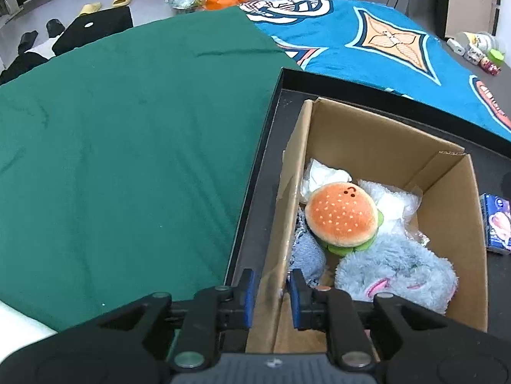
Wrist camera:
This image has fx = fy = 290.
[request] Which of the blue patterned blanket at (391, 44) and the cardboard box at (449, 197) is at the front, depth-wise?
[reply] cardboard box
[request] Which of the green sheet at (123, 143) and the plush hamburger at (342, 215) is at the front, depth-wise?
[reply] plush hamburger
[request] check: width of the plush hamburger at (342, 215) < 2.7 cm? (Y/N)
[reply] N
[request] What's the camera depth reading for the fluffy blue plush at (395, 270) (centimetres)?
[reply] 17.2
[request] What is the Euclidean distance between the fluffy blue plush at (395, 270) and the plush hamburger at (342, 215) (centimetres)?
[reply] 5.3
